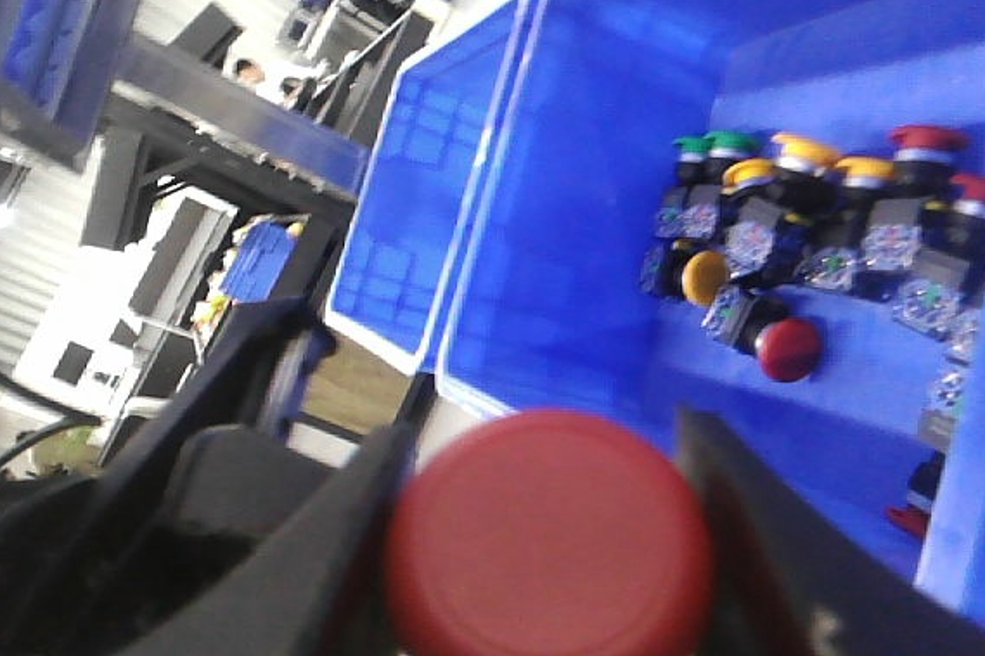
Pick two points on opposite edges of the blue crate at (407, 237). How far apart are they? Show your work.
True span ≈ 31.8 cm
Edges: (376, 352), (467, 29)
Span in pixels = sqrt((467 - 376)^2 + (352 - 29)^2) = 336 px
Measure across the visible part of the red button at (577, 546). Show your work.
True span ≈ 3.6 cm
Edges: (386, 546), (710, 546)
Span in pixels = 710 - 386 = 324 px
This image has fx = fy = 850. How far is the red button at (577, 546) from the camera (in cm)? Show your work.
Distance from the camera = focal length * true span / span in pixels = 850 * 3.6 / 324 = 9.4 cm
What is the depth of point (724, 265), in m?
0.569
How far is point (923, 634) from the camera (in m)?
0.066
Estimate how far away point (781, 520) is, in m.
0.084
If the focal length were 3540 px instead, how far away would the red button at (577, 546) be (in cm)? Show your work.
Distance from the camera = focal length * true span / span in pixels = 3540 * 3.6 / 324 = 39.3 cm
